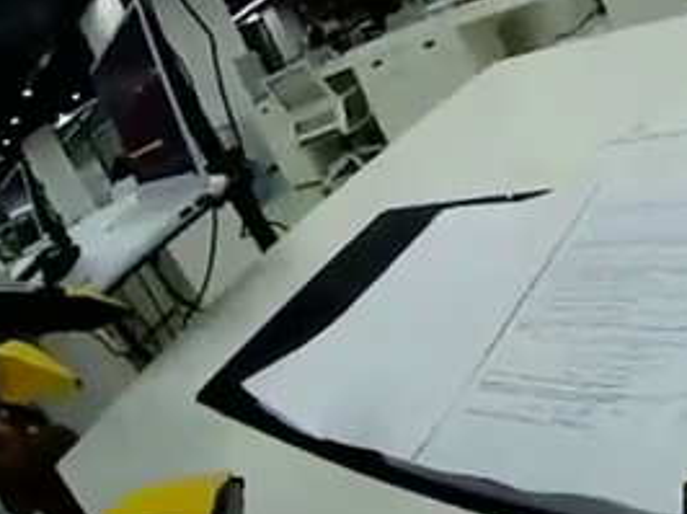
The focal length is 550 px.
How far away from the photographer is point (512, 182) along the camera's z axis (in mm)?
555

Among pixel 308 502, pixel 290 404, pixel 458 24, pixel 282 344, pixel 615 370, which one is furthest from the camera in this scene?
pixel 458 24

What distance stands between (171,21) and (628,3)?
3691mm

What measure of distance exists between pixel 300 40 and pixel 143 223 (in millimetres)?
4946

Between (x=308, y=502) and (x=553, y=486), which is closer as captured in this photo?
(x=553, y=486)

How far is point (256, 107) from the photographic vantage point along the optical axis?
3755 millimetres

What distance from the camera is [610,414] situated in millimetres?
232

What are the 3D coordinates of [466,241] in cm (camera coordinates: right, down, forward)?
(11.0, -1.4, 48.4)

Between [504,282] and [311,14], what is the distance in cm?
537.2

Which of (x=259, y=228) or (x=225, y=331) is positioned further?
(x=259, y=228)

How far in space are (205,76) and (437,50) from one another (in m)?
2.354

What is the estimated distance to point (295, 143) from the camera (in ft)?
12.144

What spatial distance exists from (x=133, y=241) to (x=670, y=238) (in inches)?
23.23

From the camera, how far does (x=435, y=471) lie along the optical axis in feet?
0.875

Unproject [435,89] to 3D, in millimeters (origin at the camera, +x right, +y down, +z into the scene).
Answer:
(462, -885, 2751)

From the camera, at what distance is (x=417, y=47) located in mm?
2716

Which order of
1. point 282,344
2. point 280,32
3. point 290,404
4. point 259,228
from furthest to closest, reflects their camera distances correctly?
point 280,32
point 259,228
point 282,344
point 290,404

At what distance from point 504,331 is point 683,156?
25.8 centimetres

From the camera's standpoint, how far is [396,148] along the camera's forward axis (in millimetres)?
917

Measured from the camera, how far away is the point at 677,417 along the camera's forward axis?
8.11 inches

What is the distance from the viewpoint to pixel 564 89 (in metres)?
0.761

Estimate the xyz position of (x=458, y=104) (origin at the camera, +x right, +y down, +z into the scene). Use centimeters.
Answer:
(20.9, -28.6, 97.7)

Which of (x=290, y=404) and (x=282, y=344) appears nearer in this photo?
(x=290, y=404)
